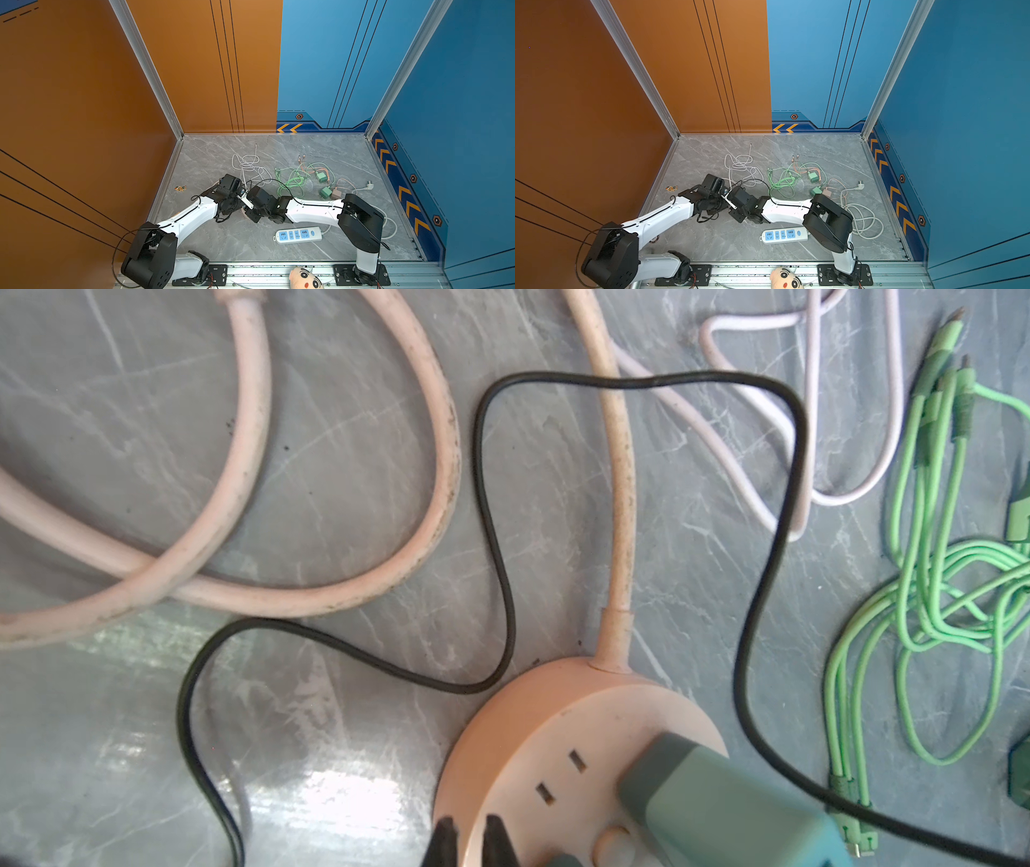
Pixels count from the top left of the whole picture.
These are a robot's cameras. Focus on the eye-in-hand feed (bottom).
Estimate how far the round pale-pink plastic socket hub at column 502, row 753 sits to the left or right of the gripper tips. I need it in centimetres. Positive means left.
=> -1.0
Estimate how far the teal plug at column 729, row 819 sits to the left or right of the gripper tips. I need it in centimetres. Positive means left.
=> -6.0
